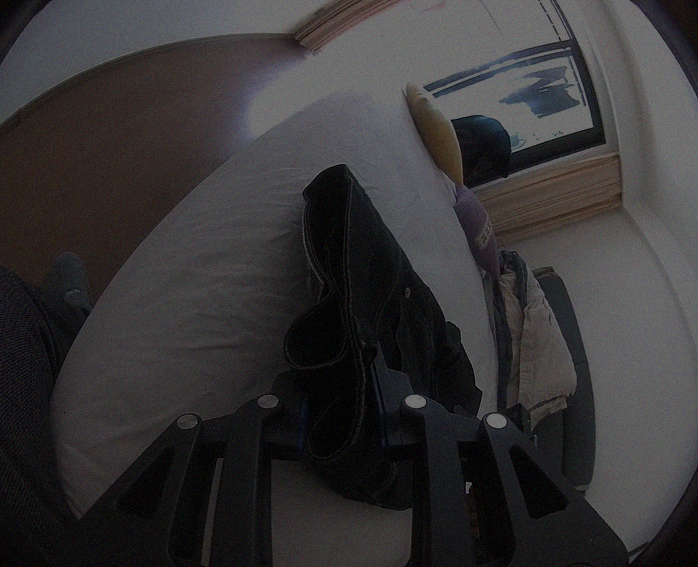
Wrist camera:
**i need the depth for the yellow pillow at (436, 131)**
0.87 meters.

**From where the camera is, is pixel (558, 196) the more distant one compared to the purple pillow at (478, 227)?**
Yes.

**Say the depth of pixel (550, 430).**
1.24 meters.

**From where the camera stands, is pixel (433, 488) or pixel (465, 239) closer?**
Pixel (433, 488).

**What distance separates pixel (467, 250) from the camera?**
1.05 meters.

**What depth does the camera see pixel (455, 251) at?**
0.74 meters.

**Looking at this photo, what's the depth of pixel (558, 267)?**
2.41 meters.

